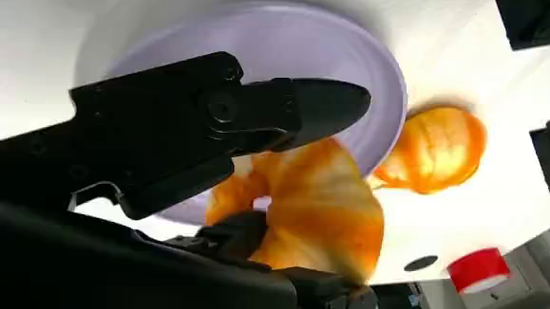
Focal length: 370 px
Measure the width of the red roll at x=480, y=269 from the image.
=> Approximately 97 mm
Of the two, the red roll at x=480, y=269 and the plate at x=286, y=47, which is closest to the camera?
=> The plate
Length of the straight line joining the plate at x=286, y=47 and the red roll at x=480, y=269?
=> Approximately 547 mm
